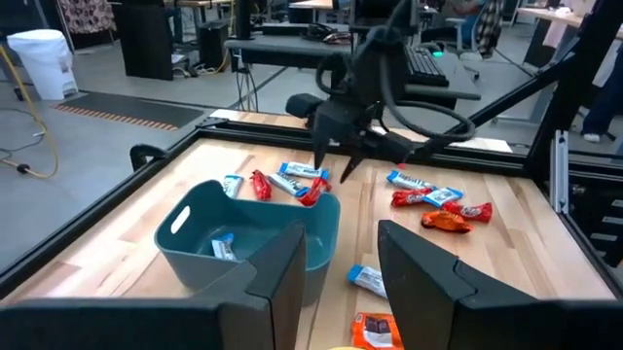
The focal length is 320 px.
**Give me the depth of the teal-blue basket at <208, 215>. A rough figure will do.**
Approximately 448 mm

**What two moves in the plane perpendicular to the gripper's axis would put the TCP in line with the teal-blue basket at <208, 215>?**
Left by 161 mm, then down by 148 mm

